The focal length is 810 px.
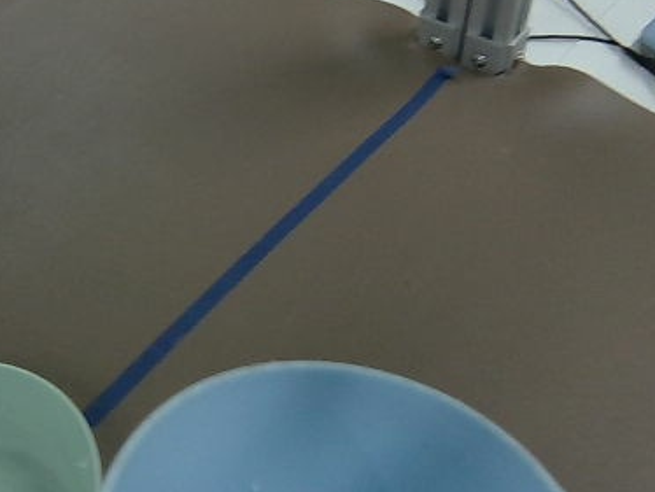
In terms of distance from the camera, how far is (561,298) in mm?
426

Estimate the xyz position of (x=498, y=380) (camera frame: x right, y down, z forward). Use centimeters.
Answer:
(7.9, 6.2, 39.2)

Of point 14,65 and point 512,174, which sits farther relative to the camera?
point 14,65

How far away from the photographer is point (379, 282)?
426 mm

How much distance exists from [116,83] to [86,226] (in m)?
0.13

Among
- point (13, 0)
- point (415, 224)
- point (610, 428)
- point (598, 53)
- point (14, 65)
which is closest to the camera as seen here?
point (610, 428)

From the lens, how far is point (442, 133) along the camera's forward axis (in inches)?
19.97

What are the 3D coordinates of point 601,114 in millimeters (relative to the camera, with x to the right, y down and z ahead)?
(171, -83, 525)

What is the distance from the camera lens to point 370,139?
0.50 meters

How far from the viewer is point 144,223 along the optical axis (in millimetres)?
447

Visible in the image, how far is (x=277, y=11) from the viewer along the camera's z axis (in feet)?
1.96

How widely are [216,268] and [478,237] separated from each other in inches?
5.65

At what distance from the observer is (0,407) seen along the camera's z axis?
1.102 ft

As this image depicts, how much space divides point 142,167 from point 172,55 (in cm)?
11.7

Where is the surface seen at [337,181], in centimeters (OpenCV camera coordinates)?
(0.5, -3.8, 47.5)

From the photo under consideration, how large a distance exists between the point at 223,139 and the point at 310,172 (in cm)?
6.1

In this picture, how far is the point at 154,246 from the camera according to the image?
0.44 metres

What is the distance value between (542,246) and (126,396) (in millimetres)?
232

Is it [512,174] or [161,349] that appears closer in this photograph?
[161,349]

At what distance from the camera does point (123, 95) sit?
0.52m

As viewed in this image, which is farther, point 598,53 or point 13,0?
point 598,53

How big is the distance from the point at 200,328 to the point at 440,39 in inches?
10.94

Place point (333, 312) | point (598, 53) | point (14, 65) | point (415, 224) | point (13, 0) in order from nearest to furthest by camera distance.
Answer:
point (333, 312) → point (415, 224) → point (14, 65) → point (13, 0) → point (598, 53)
